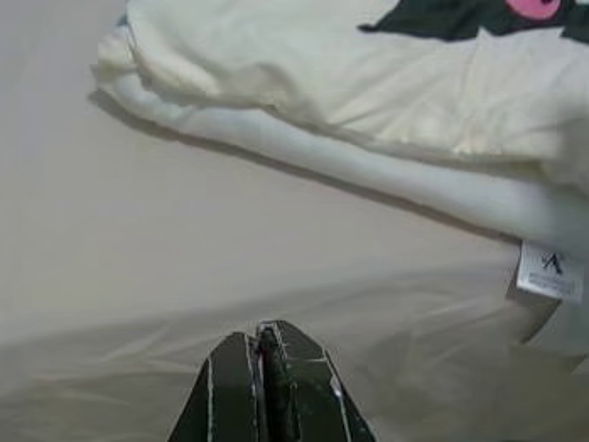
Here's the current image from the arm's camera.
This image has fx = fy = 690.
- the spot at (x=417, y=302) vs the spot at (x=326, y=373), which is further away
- The spot at (x=417, y=302).
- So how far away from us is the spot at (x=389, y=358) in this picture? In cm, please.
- 47.7 centimetres.
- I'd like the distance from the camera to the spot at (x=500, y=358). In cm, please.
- 49.3 centimetres.
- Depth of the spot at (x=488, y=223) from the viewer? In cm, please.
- 45.5 centimetres.
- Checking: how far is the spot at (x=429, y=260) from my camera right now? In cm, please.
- 45.5 centimetres.
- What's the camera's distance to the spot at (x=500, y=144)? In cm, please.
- 43.9 centimetres.
